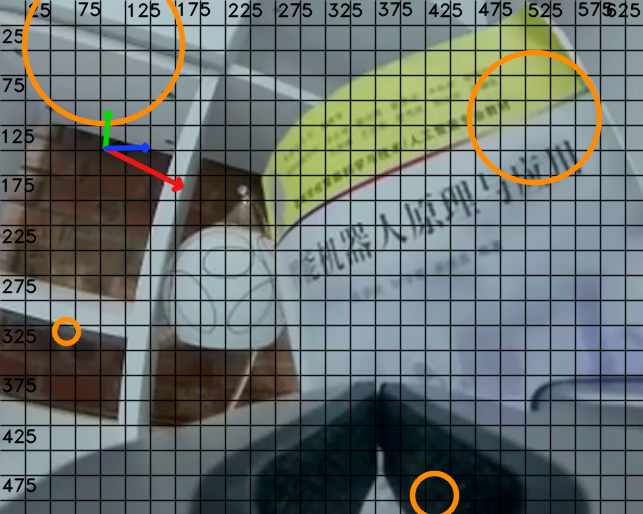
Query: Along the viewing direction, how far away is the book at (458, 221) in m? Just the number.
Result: 0.113
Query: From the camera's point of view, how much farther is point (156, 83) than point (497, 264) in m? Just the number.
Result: 0.194
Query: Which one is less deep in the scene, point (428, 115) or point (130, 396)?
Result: point (428, 115)
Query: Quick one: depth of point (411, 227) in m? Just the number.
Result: 0.119
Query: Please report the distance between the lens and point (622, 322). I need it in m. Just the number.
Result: 0.088
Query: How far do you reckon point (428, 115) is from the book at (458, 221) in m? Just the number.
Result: 0.045
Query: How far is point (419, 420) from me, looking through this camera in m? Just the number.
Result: 0.087
